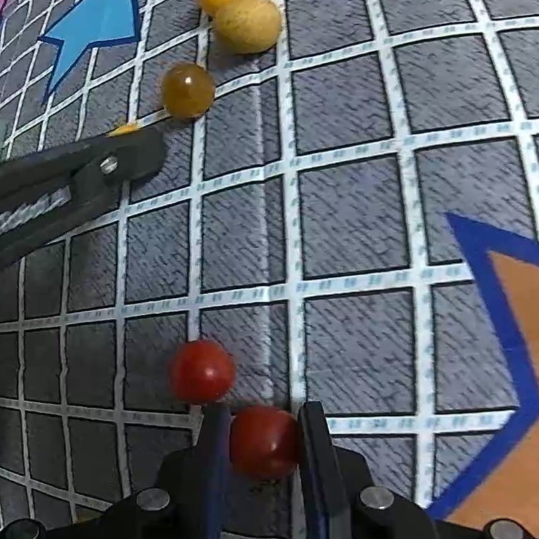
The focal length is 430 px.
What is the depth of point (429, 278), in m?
0.117
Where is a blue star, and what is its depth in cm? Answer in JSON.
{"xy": [105, 15], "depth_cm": 21.0}
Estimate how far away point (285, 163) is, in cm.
14.1
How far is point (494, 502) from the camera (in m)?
0.100
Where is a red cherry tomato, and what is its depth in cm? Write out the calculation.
Position in the image: (203, 373)
Endpoints: (170, 371), (234, 371)
Size in the image = 234 - 170 = 64 px
True size ≈ 2.1 cm
Distance from the camera = focal length * true size / size in the image = 430 * 2.1 / 64 = 14.1 cm
